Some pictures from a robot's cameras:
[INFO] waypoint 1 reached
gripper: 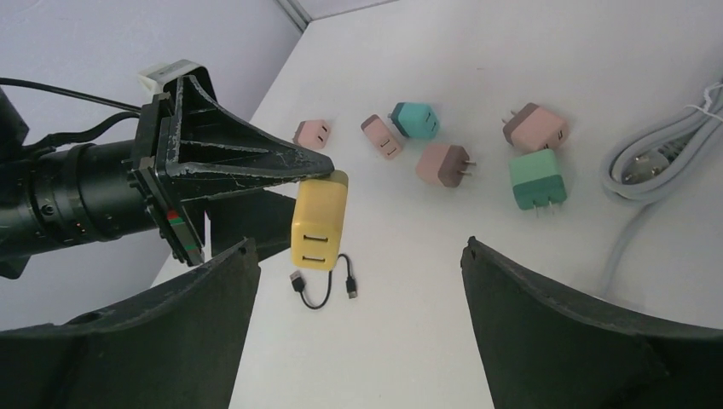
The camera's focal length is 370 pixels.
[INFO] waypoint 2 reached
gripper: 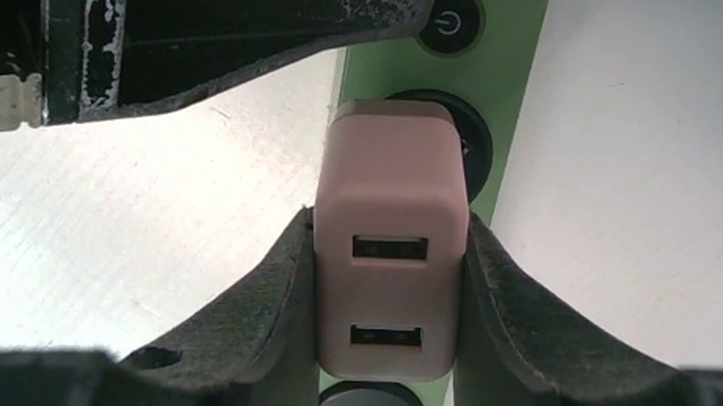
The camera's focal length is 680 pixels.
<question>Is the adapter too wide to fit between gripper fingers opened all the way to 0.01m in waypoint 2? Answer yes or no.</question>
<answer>Yes.</answer>
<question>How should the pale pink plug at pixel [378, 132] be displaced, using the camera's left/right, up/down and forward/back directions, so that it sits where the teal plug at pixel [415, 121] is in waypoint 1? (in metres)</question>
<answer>0.043m to the right, 0.009m up, 0.021m back.</answer>
